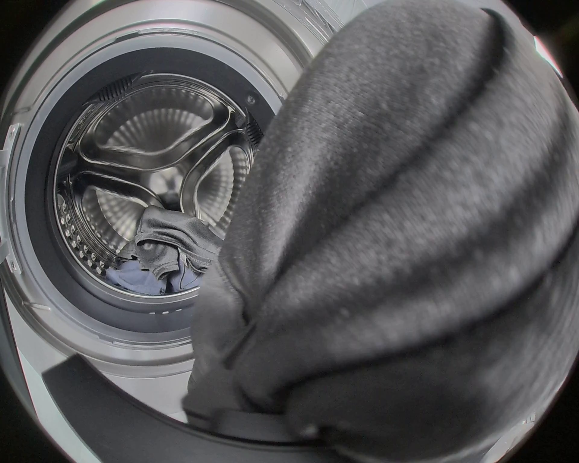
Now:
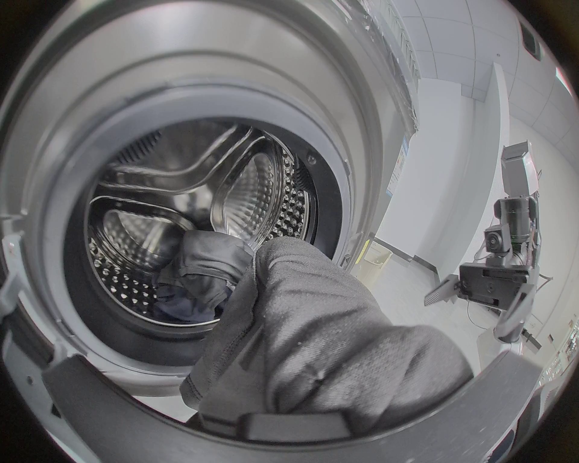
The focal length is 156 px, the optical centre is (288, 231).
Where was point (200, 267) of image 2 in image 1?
[155, 233]
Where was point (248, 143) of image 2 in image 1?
[222, 134]
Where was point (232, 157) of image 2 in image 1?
[205, 145]
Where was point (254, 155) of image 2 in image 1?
[228, 147]
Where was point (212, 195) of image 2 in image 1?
[183, 178]
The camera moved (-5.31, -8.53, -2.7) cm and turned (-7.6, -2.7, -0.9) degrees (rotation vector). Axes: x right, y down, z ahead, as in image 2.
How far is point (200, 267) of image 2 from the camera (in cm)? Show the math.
In image 1: (155, 233)
Lens distortion: too large to triangulate
Depth ~ 23.3 cm
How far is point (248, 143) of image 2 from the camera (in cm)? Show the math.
In image 1: (222, 134)
Lens distortion: too large to triangulate
Depth ~ 35.0 cm
